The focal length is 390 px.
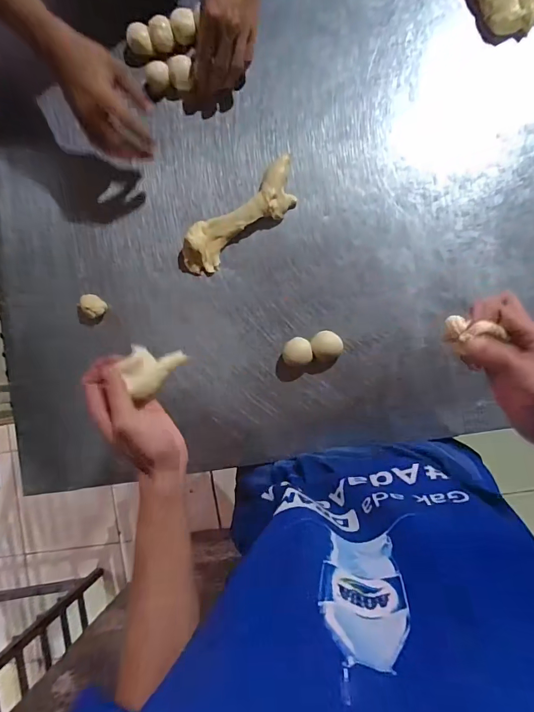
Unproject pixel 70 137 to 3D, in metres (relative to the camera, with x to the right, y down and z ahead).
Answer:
(-0.312, -0.347, 0.620)

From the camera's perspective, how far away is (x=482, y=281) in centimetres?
53.4

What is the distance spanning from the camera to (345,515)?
33.2cm

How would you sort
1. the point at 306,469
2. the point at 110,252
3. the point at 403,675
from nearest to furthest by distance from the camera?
the point at 403,675 < the point at 306,469 < the point at 110,252

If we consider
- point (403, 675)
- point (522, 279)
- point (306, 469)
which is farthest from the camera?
point (522, 279)

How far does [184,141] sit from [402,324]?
43.6 centimetres

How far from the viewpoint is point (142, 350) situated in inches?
16.28

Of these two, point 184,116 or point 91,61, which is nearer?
point 91,61

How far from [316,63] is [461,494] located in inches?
24.41

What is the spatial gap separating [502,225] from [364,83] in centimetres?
28.9

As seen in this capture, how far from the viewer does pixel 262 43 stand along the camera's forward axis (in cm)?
58.7

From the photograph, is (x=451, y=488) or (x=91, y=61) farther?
(x=91, y=61)

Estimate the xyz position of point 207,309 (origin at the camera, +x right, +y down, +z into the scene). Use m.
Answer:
(-0.090, -0.070, 0.592)

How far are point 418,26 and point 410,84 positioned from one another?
90 mm

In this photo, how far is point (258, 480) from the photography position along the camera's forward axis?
0.526 meters

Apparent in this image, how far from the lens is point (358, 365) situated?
54.9 centimetres

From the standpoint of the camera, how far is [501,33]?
1.762 ft

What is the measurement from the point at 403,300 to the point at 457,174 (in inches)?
7.56

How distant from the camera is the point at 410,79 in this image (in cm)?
56.5

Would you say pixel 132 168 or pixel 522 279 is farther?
pixel 132 168

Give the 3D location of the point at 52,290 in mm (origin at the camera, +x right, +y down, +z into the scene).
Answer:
(-344, -105, 625)

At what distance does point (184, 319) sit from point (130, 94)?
308mm

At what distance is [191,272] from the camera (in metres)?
0.593
